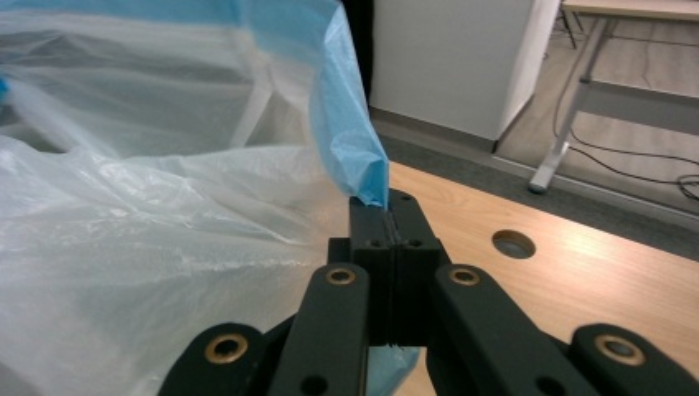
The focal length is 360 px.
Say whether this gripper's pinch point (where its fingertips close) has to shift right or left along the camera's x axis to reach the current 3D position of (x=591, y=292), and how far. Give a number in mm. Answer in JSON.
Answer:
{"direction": "right", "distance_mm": 242}

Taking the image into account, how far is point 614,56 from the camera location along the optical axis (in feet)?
9.468

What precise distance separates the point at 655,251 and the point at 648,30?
431.4 cm

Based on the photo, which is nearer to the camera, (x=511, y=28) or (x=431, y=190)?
(x=431, y=190)

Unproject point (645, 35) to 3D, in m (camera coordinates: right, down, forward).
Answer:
(2.795, -1.532, 3.340)

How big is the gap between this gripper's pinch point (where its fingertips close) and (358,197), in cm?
1.1

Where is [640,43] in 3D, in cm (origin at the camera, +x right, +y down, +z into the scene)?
(262.8, -139.1, 319.1)

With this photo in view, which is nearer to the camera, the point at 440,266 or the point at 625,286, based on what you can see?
the point at 440,266

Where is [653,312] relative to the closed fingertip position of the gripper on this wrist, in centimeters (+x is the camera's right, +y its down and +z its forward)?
(29.0, 10.3, 23.5)

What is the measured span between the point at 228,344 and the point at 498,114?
1855mm

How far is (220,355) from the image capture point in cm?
5.5

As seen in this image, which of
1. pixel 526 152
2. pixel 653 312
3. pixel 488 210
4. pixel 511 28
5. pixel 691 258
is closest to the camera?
pixel 653 312

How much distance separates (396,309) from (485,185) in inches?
63.29

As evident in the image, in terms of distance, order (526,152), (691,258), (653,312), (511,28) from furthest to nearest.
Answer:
(526,152)
(511,28)
(691,258)
(653,312)

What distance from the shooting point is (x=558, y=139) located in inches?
65.77

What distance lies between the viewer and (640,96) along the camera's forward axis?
1422 millimetres

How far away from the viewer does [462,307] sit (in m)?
0.062

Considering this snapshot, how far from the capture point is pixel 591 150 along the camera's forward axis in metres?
1.788

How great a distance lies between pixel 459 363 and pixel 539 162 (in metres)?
1.867

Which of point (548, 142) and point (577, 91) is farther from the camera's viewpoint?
point (548, 142)

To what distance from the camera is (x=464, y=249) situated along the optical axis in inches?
16.42

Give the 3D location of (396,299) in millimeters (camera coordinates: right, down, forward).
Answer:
(11, 23, 83)

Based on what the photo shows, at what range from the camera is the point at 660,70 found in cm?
261.3

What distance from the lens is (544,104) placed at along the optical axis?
223.4 cm

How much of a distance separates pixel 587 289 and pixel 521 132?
69.64 inches

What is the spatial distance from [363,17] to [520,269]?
159.4cm

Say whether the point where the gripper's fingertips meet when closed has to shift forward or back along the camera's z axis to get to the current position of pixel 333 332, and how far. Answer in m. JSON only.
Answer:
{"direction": "back", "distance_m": 0.056}
